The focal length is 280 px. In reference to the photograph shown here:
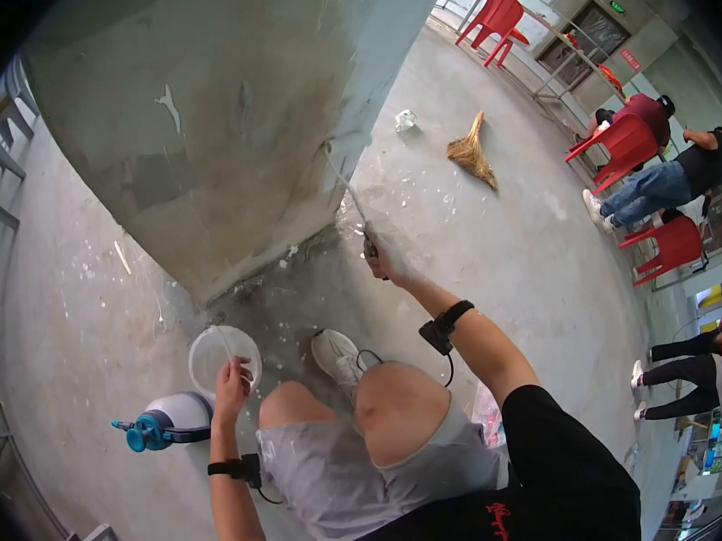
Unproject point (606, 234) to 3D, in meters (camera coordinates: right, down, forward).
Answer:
(1.966, -0.332, 1.563)

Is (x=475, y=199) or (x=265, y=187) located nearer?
(x=265, y=187)

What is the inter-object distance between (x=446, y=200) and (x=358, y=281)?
1.765 ft

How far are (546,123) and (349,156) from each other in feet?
8.534

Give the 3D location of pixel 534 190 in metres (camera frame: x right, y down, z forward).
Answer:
(1.042, -0.501, 1.397)

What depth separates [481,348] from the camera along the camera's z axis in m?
0.376

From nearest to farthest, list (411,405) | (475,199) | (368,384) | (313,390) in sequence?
1. (411,405)
2. (368,384)
3. (313,390)
4. (475,199)

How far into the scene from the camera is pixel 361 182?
39.12 inches

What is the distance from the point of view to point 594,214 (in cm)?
152.9

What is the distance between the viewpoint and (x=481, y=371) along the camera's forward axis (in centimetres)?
37.7

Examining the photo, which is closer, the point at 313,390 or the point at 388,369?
the point at 388,369

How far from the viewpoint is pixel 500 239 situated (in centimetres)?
111.8

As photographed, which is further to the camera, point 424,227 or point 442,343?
point 424,227

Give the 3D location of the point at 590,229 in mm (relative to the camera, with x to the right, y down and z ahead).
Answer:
(1688, -337, 1513)

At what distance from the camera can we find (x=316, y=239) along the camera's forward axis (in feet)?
2.822

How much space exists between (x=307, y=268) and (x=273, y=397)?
454 millimetres

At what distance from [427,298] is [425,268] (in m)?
0.491

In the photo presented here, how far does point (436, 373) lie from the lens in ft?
2.617

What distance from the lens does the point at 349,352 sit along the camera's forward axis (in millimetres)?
703

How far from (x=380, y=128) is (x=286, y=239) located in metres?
0.727

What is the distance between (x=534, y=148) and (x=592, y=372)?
159.1cm

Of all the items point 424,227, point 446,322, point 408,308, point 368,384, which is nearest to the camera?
point 368,384

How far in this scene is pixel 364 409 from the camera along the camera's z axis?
0.266 meters
